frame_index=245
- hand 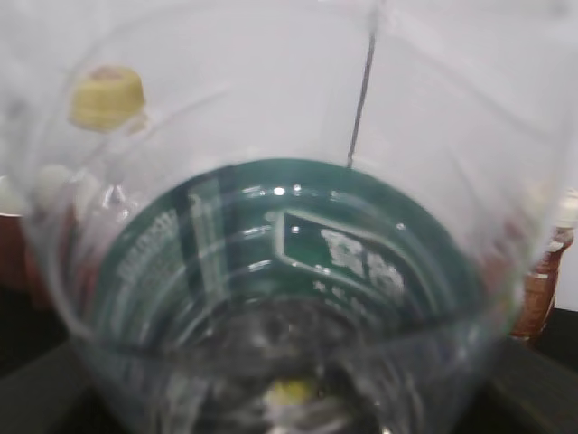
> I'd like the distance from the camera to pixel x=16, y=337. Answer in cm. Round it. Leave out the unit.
32
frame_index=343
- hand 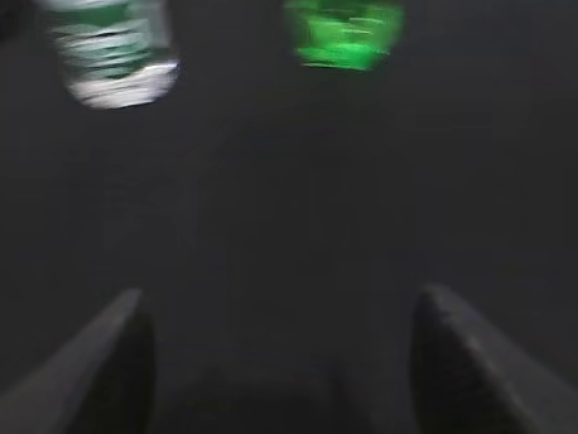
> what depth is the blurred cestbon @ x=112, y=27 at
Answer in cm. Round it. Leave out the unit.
33
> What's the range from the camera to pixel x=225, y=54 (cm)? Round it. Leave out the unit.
41
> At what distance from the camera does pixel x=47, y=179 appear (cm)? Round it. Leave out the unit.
36
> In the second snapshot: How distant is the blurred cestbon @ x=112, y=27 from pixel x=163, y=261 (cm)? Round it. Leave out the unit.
13
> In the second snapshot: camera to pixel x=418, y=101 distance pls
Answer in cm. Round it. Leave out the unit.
38
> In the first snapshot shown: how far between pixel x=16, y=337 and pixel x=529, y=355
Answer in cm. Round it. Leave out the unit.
35
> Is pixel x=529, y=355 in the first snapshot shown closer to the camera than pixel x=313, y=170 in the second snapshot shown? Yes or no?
yes
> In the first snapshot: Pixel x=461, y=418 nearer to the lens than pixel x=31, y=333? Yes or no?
yes
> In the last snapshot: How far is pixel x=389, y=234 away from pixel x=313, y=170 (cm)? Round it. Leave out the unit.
6
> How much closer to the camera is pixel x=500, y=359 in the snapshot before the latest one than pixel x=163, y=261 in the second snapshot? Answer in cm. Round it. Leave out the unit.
25
